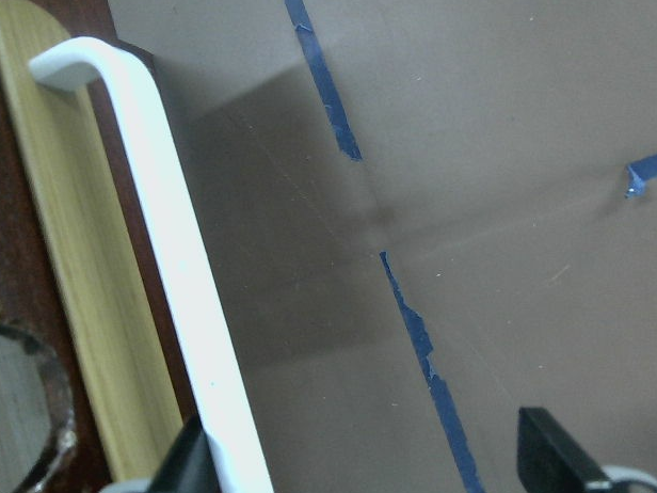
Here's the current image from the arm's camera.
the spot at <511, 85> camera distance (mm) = 241
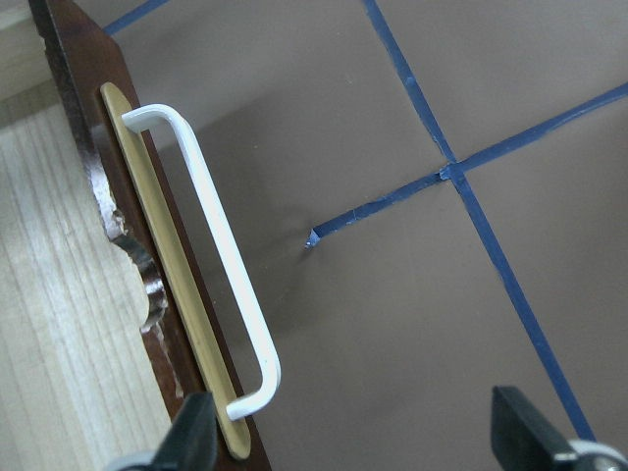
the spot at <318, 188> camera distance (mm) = 363
